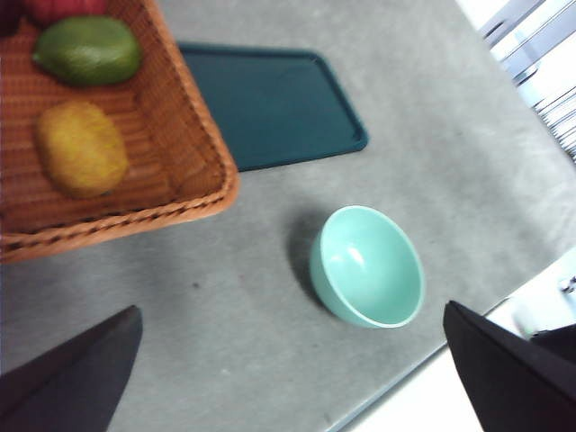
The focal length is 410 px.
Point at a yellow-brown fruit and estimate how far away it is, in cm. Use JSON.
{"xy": [82, 148], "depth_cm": 29.2}
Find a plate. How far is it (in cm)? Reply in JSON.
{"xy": [266, 103], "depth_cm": 48.3}
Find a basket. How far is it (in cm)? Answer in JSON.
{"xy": [202, 135], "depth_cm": 34.2}
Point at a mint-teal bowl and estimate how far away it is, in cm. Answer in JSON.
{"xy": [370, 266], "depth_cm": 43.8}
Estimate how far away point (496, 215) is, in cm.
64.4
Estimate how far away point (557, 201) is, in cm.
78.4
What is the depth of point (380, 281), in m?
0.428
